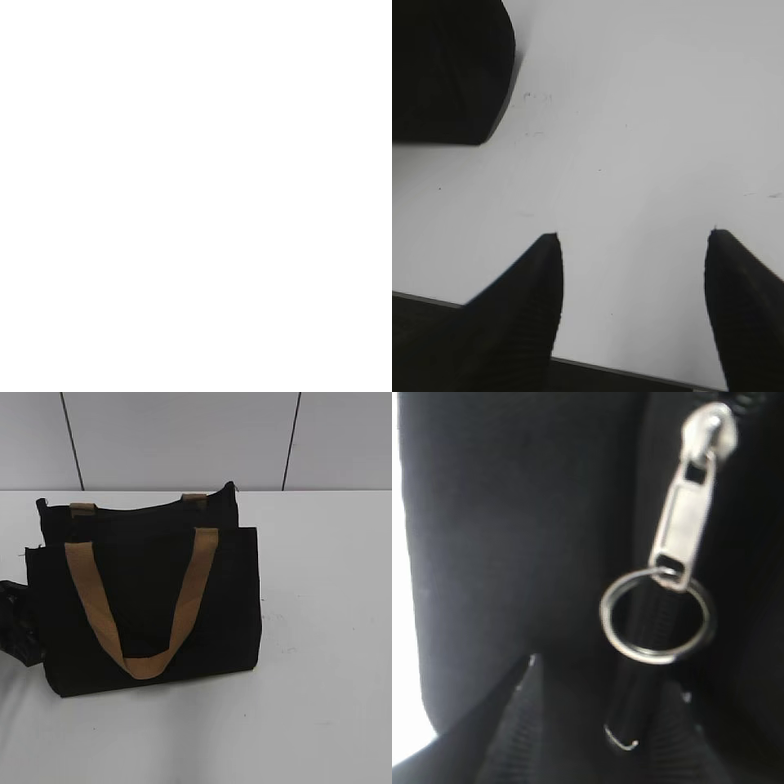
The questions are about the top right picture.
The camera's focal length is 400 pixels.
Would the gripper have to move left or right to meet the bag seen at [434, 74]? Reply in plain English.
To reach the bag seen at [434, 74], the hand has to go left.
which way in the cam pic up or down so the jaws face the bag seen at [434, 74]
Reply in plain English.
To face the bag seen at [434, 74] head-on, the arm should shift in its camera frame up.
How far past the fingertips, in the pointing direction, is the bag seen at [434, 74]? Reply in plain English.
The approach depth from the fingertips to the bag seen at [434, 74] is about 22.1 centimetres.
